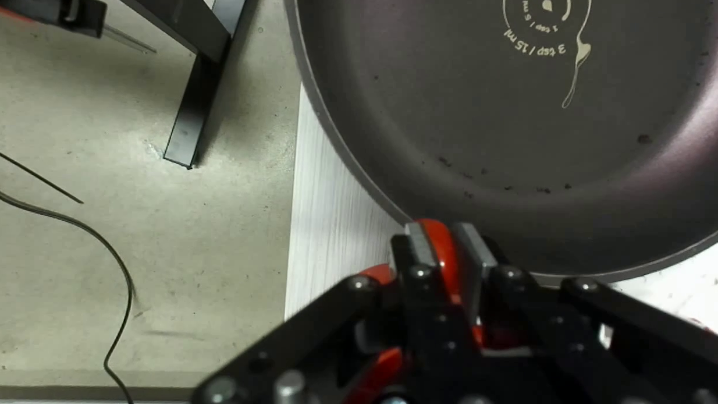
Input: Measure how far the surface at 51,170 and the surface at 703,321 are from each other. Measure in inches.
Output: About 51.1 inches.
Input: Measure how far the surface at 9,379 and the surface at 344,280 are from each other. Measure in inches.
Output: About 57.2 inches.
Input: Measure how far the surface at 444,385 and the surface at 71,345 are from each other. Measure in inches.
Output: About 53.7 inches.
